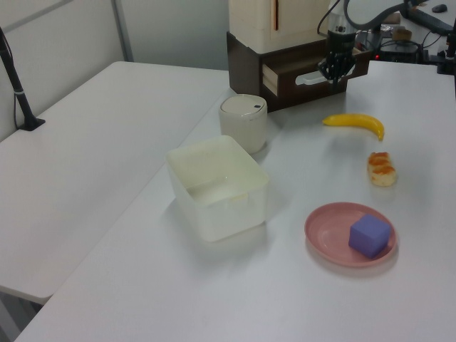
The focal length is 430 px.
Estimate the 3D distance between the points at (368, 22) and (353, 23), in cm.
3.5
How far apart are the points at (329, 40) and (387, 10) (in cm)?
23.1
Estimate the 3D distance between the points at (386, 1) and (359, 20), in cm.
6.8
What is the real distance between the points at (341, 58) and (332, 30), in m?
0.096
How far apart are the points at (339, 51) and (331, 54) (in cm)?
2.7
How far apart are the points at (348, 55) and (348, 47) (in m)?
0.054
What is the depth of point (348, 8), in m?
0.991
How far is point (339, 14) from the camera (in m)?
1.101
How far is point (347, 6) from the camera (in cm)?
99.4
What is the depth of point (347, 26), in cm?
111.3
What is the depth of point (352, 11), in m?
0.985
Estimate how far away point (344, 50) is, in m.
1.162
